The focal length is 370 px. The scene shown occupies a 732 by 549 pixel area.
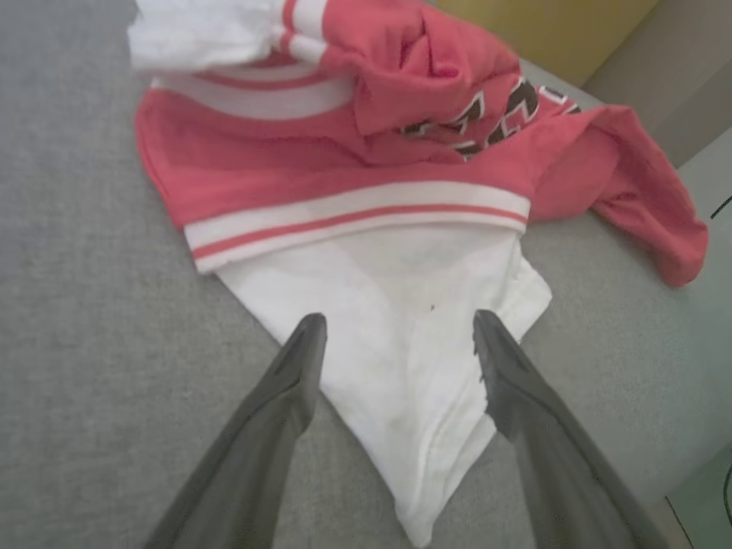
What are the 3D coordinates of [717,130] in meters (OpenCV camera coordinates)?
(0.737, -0.306, 0.711)

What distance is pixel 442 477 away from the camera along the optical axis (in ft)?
0.420

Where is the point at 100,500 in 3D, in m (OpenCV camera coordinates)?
(-0.069, 0.059, 0.096)

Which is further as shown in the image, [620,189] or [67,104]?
[620,189]

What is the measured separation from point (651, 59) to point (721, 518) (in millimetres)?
827

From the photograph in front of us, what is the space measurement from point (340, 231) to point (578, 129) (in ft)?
0.497

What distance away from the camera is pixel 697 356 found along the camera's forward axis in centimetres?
27.4

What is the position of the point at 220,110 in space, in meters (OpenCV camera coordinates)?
(-0.050, -0.057, 0.136)

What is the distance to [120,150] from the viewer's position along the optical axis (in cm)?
14.1

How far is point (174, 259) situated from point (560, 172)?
0.687ft

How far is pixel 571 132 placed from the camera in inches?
7.82

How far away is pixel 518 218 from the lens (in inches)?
6.85

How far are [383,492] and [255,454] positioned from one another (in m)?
0.081

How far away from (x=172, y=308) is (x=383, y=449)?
83mm

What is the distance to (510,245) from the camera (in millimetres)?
173

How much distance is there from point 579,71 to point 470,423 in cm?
79.7

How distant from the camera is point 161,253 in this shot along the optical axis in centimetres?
13.0

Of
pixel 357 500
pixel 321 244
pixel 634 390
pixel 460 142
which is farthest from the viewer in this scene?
pixel 634 390

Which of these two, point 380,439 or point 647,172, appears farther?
point 647,172

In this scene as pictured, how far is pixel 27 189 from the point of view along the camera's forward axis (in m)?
0.122

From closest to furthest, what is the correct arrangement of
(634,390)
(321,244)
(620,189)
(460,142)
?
(321,244) → (460,142) → (634,390) → (620,189)

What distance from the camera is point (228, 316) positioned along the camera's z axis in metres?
0.129

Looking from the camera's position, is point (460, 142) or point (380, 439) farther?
point (460, 142)
